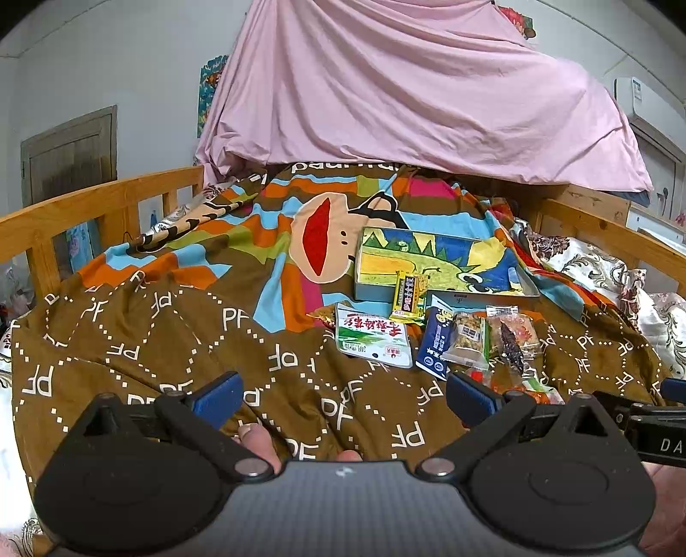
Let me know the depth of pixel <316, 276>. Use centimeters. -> roughly 56.8 cm
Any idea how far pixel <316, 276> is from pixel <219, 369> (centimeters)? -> roughly 33.6 cm
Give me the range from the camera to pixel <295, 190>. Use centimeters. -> roughly 77.2 cm
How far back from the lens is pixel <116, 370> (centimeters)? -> roughly 22.4 cm
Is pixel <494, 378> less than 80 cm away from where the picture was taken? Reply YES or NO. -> YES
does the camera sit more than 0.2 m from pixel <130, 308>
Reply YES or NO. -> YES
